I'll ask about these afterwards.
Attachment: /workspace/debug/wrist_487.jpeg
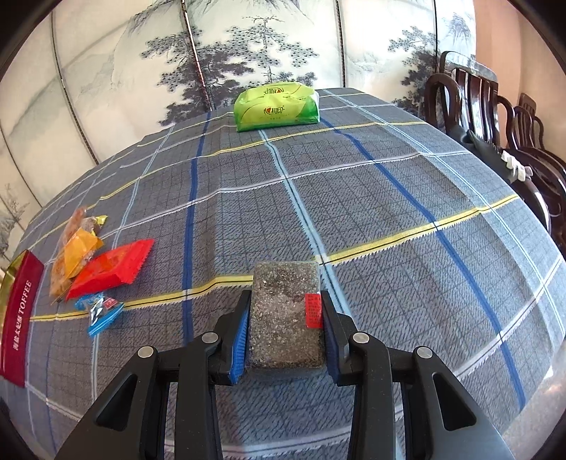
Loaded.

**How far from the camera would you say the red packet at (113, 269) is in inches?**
5.6 in

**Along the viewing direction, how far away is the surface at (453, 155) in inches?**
8.9 in

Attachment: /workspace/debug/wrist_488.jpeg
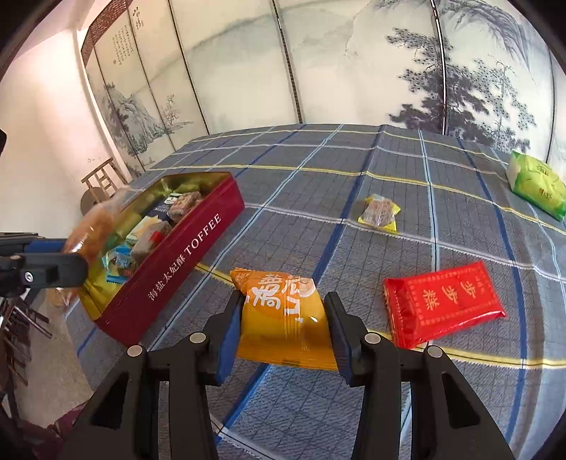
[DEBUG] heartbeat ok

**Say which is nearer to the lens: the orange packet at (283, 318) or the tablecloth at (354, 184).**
the orange packet

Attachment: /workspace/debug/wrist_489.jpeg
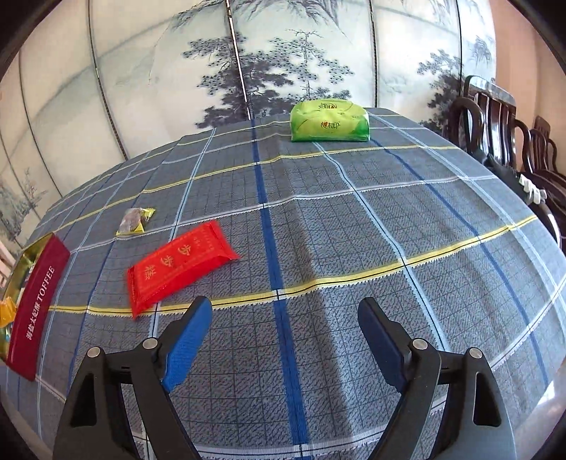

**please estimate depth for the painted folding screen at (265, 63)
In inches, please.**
20.2 in

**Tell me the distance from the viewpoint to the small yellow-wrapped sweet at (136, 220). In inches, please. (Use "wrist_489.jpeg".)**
8.8 in

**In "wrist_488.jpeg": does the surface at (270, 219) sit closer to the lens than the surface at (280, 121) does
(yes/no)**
yes

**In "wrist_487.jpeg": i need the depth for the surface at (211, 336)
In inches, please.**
3.0 in

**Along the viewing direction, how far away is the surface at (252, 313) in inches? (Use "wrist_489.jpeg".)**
5.8 in

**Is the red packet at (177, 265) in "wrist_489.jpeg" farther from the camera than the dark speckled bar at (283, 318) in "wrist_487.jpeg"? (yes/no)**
yes

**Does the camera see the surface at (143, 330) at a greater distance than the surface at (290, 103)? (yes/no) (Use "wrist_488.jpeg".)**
no

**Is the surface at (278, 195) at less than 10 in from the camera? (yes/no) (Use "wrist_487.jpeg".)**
yes

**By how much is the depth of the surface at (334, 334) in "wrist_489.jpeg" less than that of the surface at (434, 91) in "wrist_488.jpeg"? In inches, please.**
10.8 in

